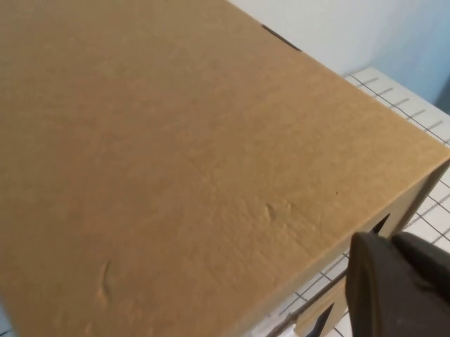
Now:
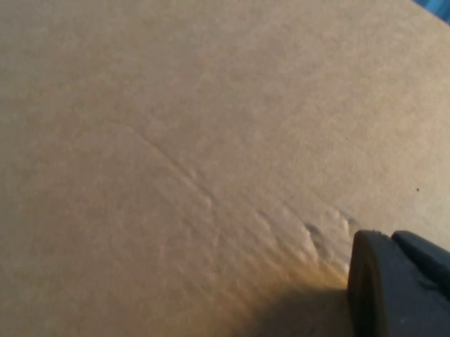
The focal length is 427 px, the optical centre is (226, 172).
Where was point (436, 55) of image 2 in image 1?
[368, 123]
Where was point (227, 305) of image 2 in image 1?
[218, 232]
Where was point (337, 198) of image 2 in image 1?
[286, 192]
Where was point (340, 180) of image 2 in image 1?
[290, 184]
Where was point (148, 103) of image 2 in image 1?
[190, 140]
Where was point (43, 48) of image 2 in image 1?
[139, 112]
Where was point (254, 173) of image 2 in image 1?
[242, 177]
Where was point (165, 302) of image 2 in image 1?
[189, 226]
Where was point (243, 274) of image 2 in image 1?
[229, 220]
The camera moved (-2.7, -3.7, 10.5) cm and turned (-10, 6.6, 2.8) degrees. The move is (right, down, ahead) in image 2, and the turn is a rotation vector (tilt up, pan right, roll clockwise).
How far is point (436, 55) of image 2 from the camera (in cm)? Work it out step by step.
In image 1: (368, 123)
Lens distortion: small
Corrected for the turn = (368, 123) rotated by (10, -6.6, -2.8) degrees = (315, 42)
Disparity in x = 315 - 436 = -121 px
Pixels from centre = 315 - 226 = 89 px
Depth = (focal length · move right - pixels from centre · move ahead) / disparity = (427 · (-2.7) - 89 · 10.5) / (-121) = (-1152.9 - 934.5) / (-121) = -2087.4 / (-121) = 17.3 cm
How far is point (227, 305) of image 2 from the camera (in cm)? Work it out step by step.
In image 1: (218, 232)
Lens distortion: small
Corrected for the turn = (218, 232) rotated by (10, -6.6, -2.8) degrees = (170, 159)
Disparity in y = 159 - 305 = -146 px
Pixels from centre = 159 - 172 = -13 px
Depth = (focal length · move down - pixels from centre · move ahead) / disparity = (427 · (-3.7) - (-13) · 10.5) / (-146) = (-1579.9 - (-136.5)) / (-146) = -1443.4 / (-146) = 9.9 cm
